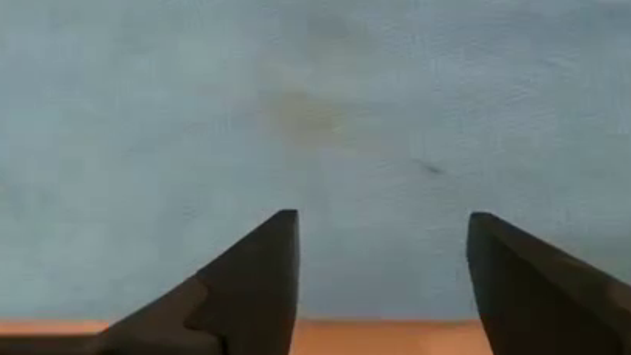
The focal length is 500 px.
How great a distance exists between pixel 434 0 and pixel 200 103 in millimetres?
77

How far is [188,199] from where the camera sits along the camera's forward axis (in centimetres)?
15.9

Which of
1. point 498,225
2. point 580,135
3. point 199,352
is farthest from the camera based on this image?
point 580,135

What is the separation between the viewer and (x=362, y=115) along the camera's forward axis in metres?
0.146

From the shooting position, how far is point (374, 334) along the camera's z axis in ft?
0.463

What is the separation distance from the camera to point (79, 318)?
168 mm

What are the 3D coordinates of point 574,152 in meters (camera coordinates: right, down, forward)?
(0.068, -0.007, 0.130)

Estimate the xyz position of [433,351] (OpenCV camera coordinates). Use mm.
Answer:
(32, 47, 136)

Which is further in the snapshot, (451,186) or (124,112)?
(124,112)

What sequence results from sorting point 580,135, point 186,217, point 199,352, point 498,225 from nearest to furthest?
point 199,352 < point 498,225 < point 580,135 < point 186,217

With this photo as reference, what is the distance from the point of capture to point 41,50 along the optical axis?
17.8 cm

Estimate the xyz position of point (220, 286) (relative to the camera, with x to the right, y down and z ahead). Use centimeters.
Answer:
(-1.4, 1.6, 7.4)

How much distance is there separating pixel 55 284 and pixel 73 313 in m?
0.012

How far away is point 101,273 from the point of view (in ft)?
0.545

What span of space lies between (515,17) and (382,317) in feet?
0.295

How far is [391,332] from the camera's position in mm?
140

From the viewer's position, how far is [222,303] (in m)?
0.070

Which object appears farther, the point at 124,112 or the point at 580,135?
the point at 124,112

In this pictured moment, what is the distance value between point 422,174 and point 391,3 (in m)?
0.050

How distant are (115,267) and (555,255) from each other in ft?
0.437

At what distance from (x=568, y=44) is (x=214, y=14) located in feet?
0.344

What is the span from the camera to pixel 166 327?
6.2 cm

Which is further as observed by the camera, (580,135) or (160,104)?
(160,104)
